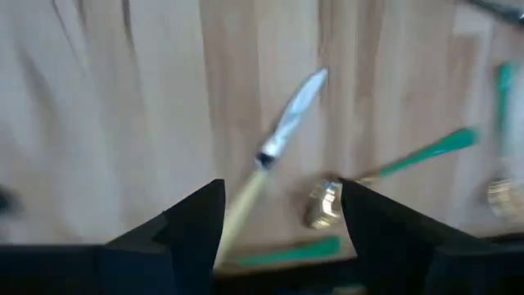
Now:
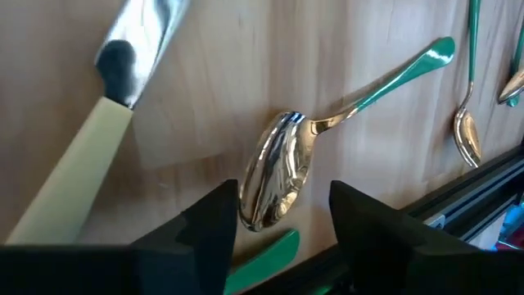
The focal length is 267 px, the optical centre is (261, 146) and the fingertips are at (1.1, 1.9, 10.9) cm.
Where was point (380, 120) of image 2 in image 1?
[407, 184]
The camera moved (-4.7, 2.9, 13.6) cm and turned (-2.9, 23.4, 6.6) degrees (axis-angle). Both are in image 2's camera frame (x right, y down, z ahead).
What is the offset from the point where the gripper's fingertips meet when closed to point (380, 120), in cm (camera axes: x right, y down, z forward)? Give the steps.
Match in image 1: (407, 184)
Lens distortion: small
Corrected for the turn = (407, 184) rotated by (2.9, -23.4, -6.6) degrees = (288, 157)
Parallax in x = 288 − 380 = -92 px
Pixels from centre = 288 − 261 = 27 px
Depth = (focal length × move right − pixels from centre × move ahead) / parallax = (267 × (-4.7) − 27 × 13.6) / (-92) = (-1254.9 − 367.2) / (-92) = -1622.1 / (-92) = 17.6 cm
Right of the camera = (x − centre x) × depth / focal length = (380 − 261) × 17.6 / 267 = 7.8 cm
Down from the camera = (y − centre y) × depth / focal length = (120 − 146) × 17.6 / 267 = -1.7 cm
From the fingertips = (right, down, depth) − fingertips = (7.8, -1.7, 17.6) − (1.1, 1.9, 10.9) = (6.7, -3.6, 6.7) cm
Between the fingers? no
